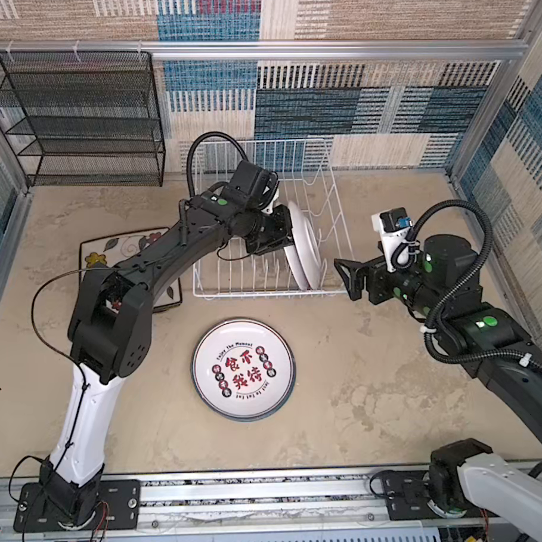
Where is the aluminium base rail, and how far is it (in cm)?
(316, 518), 74.1 cm
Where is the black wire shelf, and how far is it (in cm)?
(70, 117), 111.2 cm
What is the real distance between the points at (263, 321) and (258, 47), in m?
0.593
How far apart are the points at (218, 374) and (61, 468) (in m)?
0.327
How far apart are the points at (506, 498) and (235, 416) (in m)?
0.414
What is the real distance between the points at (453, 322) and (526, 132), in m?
0.630
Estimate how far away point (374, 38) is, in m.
0.968
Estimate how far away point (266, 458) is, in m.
0.801
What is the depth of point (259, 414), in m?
0.816
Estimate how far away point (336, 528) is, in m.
0.732
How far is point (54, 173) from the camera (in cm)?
123.6
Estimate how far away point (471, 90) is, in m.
1.079
